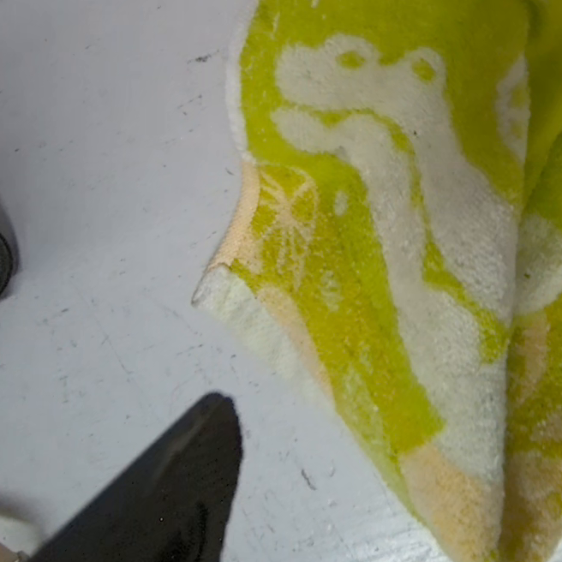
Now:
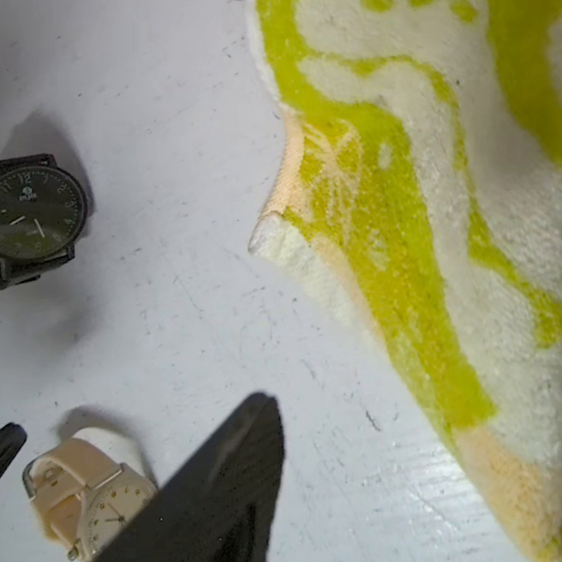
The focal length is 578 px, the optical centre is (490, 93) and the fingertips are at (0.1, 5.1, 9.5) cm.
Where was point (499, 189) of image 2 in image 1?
[452, 220]
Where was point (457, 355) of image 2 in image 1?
[407, 377]
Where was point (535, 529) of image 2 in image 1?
[475, 543]
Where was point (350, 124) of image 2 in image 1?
[308, 175]
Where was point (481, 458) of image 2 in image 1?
[427, 477]
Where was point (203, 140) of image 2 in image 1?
[149, 196]
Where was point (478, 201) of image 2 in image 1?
[433, 232]
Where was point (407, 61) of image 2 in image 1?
[369, 114]
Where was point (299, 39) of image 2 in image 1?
[276, 91]
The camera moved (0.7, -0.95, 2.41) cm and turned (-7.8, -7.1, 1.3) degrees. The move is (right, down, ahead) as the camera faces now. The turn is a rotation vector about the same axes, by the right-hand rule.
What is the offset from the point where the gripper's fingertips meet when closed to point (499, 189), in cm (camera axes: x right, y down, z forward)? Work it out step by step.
Match in image 1: (452, 220)
Lens distortion: small
Corrected for the turn = (452, 220) rotated by (7.8, 7.1, -1.3) degrees = (526, 139)
Parallax in y = 139 − 189 = -50 px
Pixels from centre = 139 − 93 = 46 px
Depth = (focal length × move down − pixels from centre × move ahead) ÷ parallax = (578 × (-0.95) − 46 × 2.41) ÷ (-50) = (-549.1 − 110.86) ÷ (-50) = -659.96 ÷ (-50) = 13.2 cm
Right of the camera ≈ 0.2 cm
Down from the camera ≈ 2.0 cm
From the fingertips = (right, down, depth) − fingertips = (0.2, 2.0, 13.2) − (0.1, 5.1, 9.5) = (0.1, -3.1, 3.7) cm
If I closed now, would that point be between the fingertips? no
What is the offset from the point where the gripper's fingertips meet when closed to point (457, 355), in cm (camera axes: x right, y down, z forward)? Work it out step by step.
Match in image 1: (407, 377)
Lens distortion: small
Corrected for the turn = (407, 377) rotated by (7.8, 7.1, -1.3) degrees = (487, 284)
Parallax in y = 284 − 355 = -71 px
Pixels from centre = 284 − 93 = 191 px
Depth = (focal length × move down − pixels from centre × move ahead) ÷ parallax = (578 × (-0.95) − 191 × 2.41) ÷ (-71) = (-549.1 − 460.31) ÷ (-71) = -1009.41 ÷ (-71) = 14.2 cm
Right of the camera ≈ -0.8 cm
Down from the camera ≈ 6.0 cm
From the fingertips = (right, down, depth) − fingertips = (-0.8, 6.0, 14.2) − (0.1, 5.1, 9.5) = (-0.9, 0.9, 4.7) cm
If I closed now, would that point be between the fingertips? no
